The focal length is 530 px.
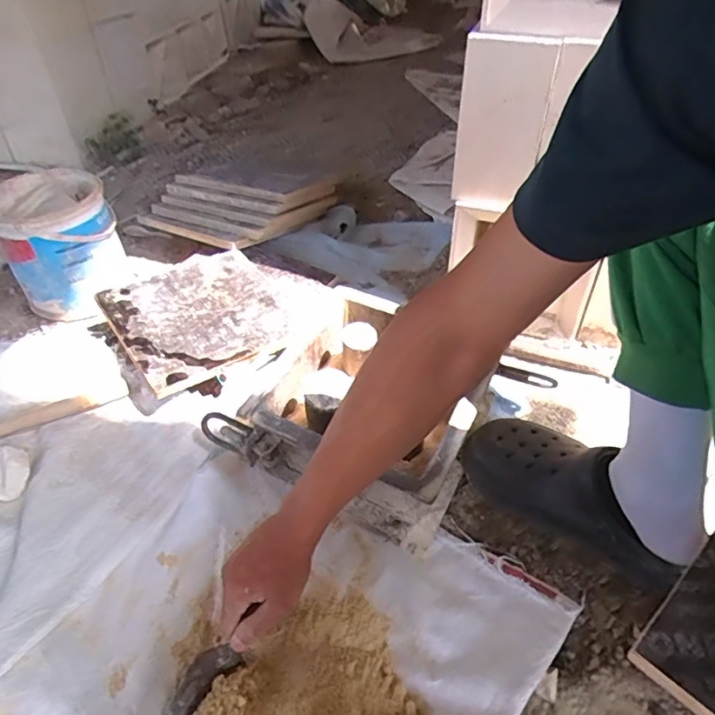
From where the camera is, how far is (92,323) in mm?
873

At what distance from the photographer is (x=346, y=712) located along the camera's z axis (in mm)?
458

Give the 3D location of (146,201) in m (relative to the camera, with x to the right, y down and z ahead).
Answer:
(-0.465, -0.344, 1.177)

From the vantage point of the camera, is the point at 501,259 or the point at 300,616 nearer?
the point at 501,259

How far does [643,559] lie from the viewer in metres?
0.533

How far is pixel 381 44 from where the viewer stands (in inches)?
88.15

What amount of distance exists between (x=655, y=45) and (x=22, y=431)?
2.512 ft

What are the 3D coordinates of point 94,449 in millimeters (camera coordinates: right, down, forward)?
(-338, 118, 685)

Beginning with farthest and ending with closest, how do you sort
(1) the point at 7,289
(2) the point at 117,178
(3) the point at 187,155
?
(3) the point at 187,155 > (2) the point at 117,178 > (1) the point at 7,289

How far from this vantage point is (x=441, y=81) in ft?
6.073

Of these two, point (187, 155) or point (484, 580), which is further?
point (187, 155)

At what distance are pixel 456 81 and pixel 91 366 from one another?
161.5cm

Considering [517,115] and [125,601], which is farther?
[517,115]

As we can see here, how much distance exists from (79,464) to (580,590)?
1.969 feet

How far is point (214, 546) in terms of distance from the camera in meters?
0.603

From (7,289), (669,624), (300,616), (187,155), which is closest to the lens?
(669,624)

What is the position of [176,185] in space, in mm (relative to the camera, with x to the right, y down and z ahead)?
(-347, -329, 1022)

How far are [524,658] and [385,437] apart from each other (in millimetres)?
260

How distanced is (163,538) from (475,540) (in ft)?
1.154

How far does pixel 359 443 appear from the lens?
43.0cm

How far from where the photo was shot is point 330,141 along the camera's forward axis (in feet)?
4.863

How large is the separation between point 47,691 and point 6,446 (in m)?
0.295

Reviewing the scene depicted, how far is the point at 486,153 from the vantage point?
26.18 inches
